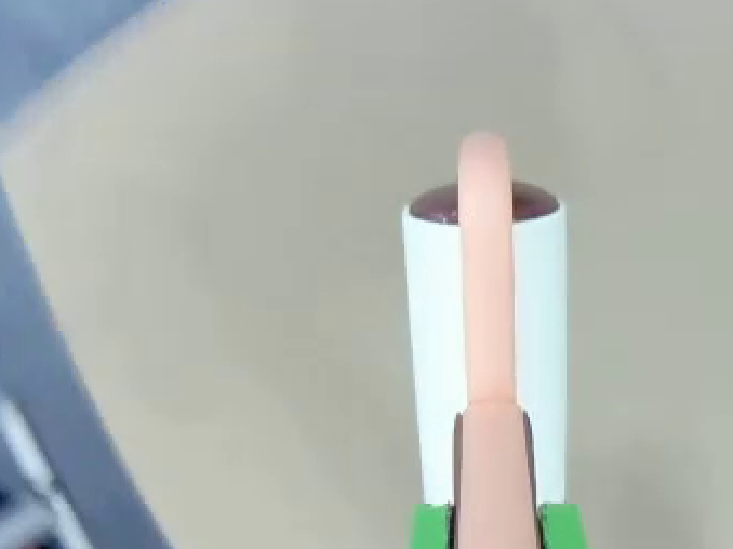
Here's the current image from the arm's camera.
The point at (597,465) lies at roughly 41 centimetres from the camera.
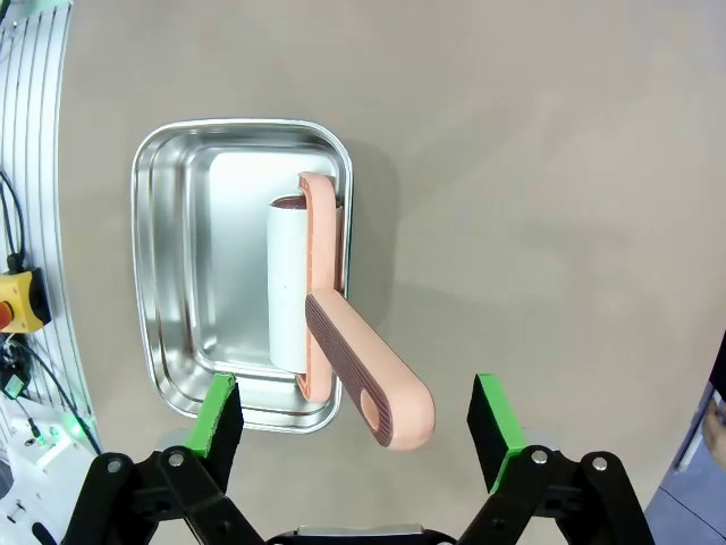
The point at (217,510) lies at roughly 7 centimetres from the camera.
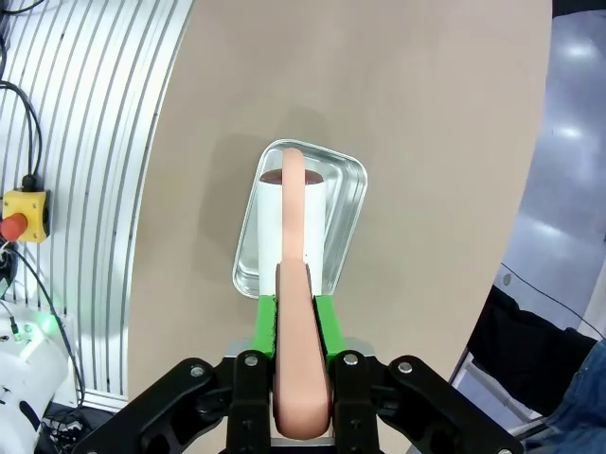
The point at (518,189) lies at roughly 52 centimetres from the camera.
